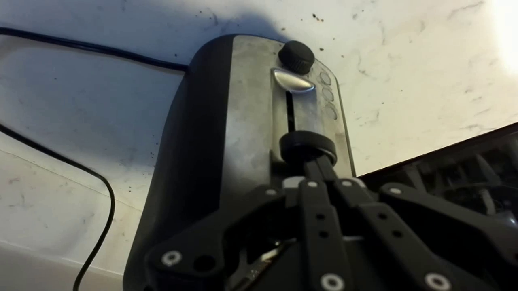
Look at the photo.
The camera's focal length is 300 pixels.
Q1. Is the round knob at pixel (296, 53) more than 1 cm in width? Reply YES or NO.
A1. YES

